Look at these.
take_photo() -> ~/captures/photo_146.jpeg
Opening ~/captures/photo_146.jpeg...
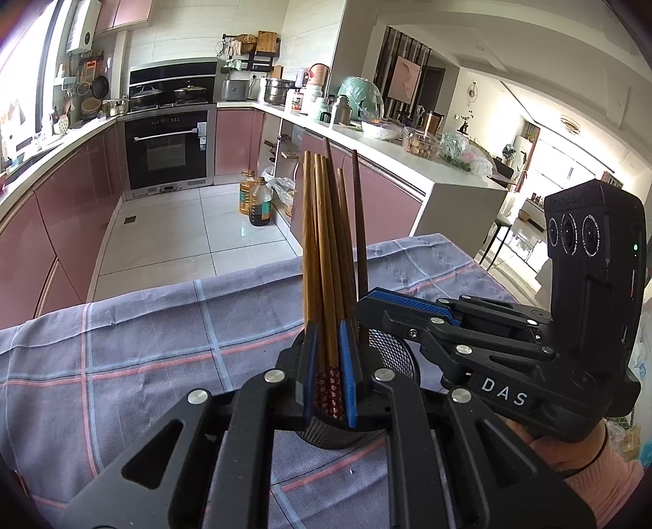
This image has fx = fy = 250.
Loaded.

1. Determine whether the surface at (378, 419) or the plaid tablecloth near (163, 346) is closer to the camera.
the surface at (378, 419)
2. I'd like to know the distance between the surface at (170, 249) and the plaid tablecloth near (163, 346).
roughly 1414 mm
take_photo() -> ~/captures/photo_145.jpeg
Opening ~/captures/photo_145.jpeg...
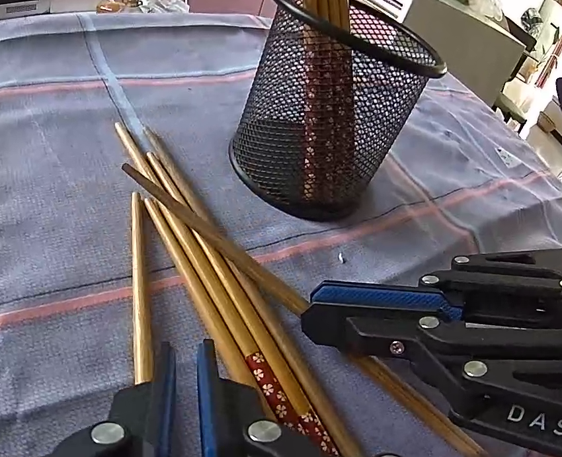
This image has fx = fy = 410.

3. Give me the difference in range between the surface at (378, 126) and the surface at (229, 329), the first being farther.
roughly 30 mm
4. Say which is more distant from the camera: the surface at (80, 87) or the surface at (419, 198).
the surface at (419, 198)
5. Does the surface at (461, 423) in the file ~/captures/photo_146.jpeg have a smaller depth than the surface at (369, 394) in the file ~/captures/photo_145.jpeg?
yes
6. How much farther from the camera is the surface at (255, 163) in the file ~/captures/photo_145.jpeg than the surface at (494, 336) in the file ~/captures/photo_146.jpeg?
109 mm
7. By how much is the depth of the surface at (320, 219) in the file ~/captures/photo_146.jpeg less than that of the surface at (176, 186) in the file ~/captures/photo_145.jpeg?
36 mm
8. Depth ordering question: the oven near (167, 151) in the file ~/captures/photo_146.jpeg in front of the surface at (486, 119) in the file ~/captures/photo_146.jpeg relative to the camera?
yes
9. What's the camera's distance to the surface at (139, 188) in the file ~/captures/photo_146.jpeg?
roughly 1688 mm
